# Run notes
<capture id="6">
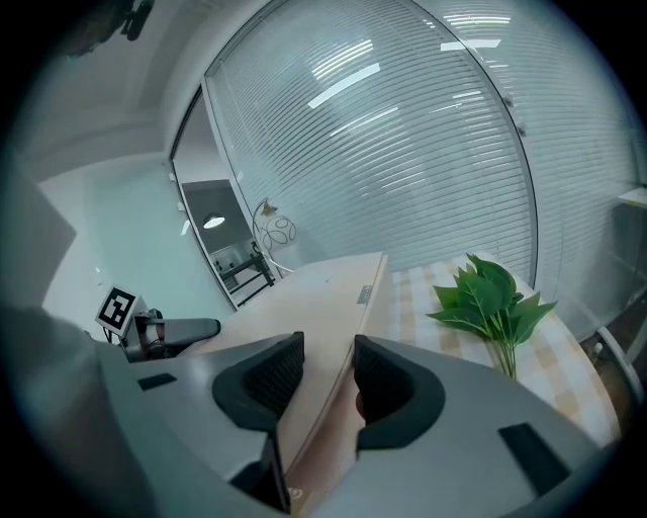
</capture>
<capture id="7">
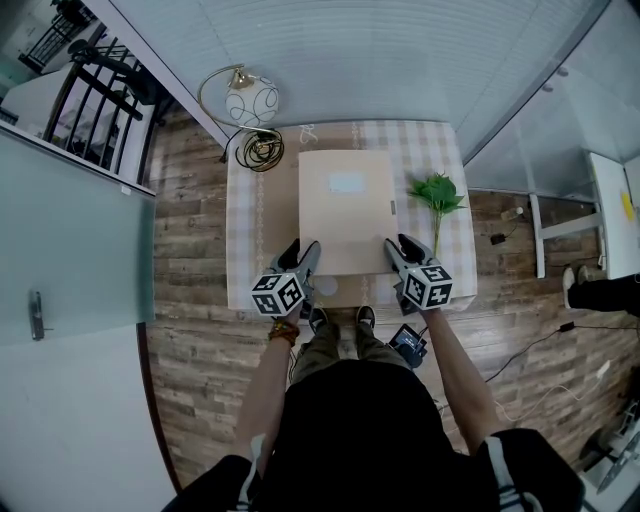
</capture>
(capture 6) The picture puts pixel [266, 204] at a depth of 512 mm.
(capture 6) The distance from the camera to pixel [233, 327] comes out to 162 mm.
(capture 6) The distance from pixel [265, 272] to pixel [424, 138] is 2313 mm.
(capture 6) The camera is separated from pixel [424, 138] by 341 mm.
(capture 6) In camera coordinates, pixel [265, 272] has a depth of 2233 mm.
